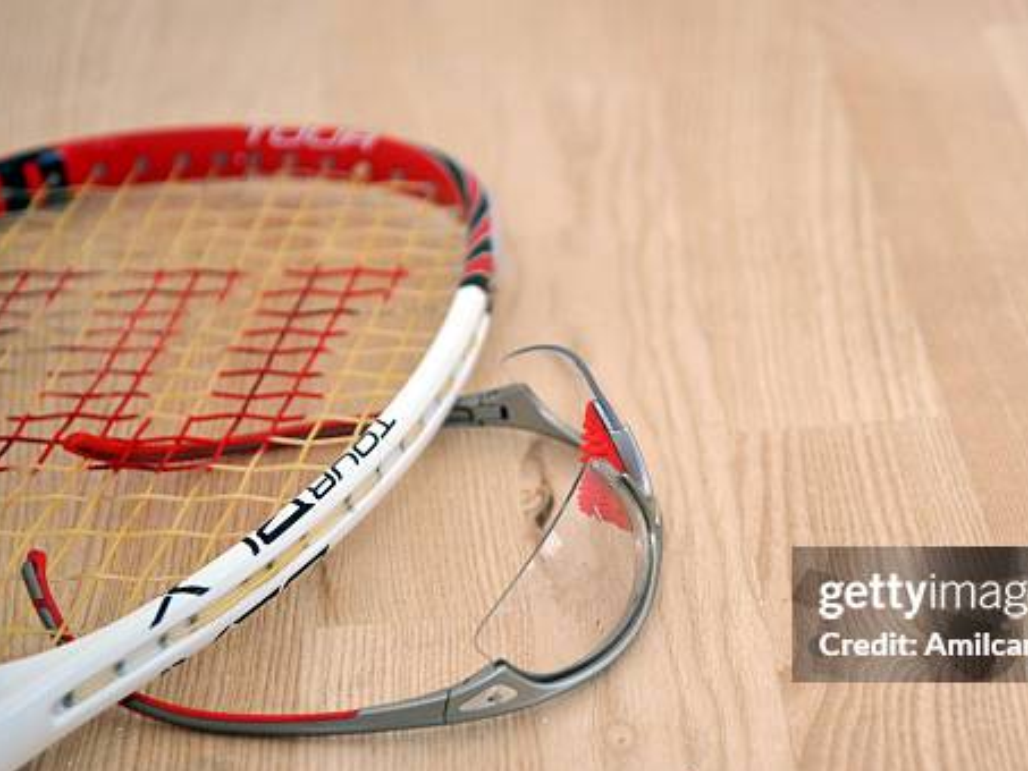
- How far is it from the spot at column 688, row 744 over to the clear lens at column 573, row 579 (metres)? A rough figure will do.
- 0.06 m
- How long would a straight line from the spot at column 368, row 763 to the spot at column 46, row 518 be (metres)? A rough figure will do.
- 0.13 m
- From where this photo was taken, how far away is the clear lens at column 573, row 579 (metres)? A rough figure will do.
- 0.63 m
